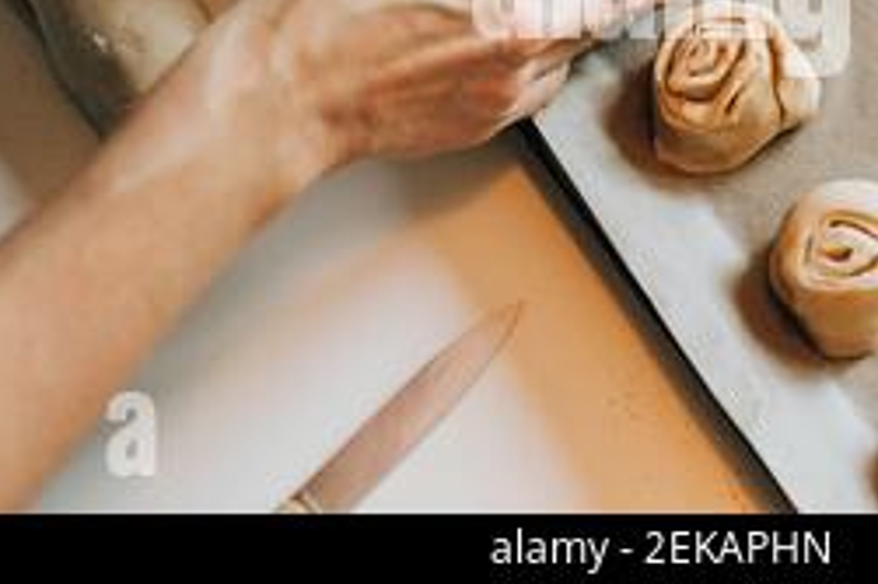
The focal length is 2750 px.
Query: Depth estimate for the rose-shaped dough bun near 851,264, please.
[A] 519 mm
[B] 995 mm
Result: B
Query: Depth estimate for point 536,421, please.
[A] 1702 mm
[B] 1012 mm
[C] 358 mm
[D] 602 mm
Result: B
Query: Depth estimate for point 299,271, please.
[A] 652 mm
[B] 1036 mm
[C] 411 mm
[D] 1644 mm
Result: B
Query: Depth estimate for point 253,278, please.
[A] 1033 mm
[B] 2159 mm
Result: A
